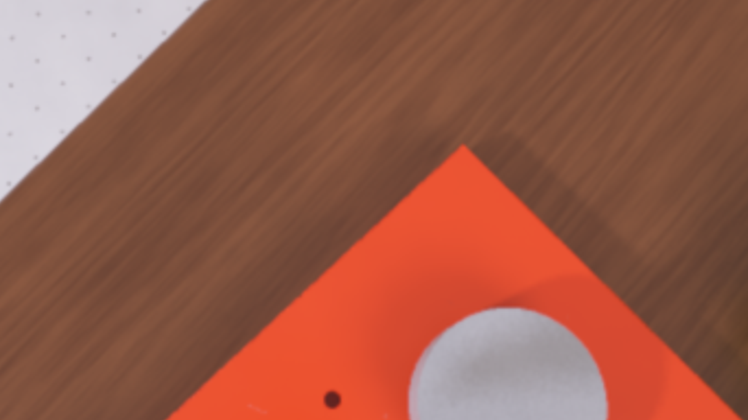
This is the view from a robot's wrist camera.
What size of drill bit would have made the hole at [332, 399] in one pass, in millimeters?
4 mm.
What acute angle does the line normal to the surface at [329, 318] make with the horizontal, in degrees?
90°.
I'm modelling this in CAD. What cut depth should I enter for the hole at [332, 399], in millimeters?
6 mm.
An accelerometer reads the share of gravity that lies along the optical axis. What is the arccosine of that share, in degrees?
15°.
